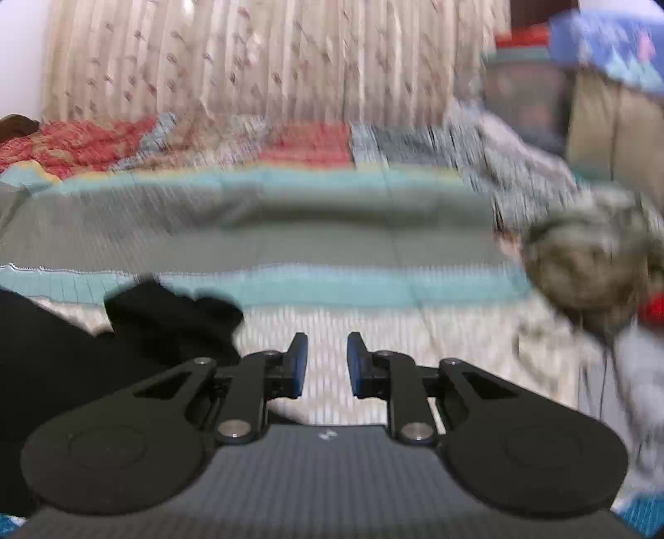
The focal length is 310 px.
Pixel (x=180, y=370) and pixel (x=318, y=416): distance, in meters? They're about 0.172 m apart.
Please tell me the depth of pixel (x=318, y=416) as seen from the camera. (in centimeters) About 22.2 cm.
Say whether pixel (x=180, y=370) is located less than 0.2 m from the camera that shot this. yes
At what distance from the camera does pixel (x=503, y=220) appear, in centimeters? 53.4 cm or so.
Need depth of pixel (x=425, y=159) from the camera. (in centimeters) Roughly 75.9 cm from the viewpoint.
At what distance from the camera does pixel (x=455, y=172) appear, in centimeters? The camera is 65.5 cm from pixel (x=455, y=172).
